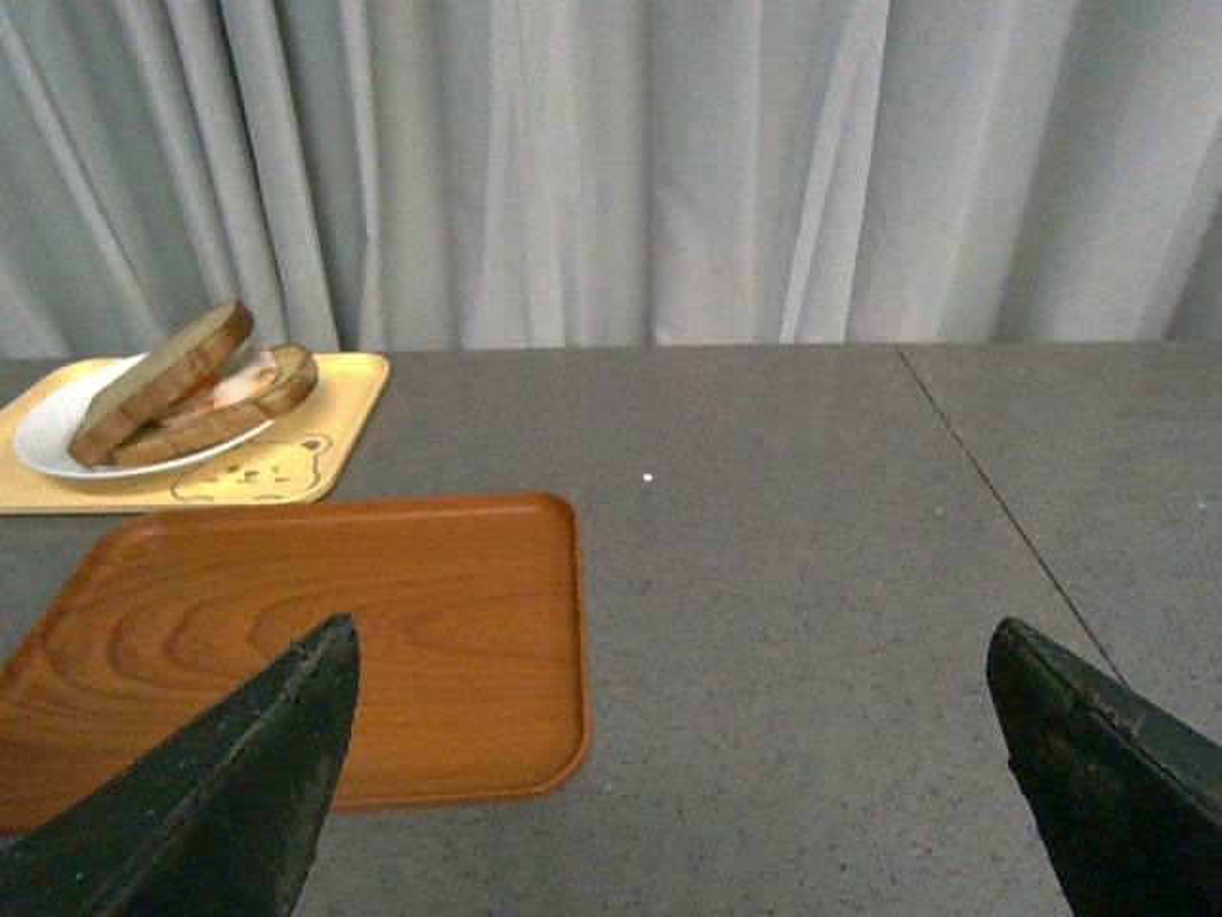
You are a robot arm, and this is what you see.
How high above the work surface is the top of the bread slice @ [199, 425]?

Its top is 2.6 in up.

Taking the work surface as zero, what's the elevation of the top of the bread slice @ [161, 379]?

Its top is 3.9 in up.

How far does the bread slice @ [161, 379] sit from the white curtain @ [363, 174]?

approx 9.3 in

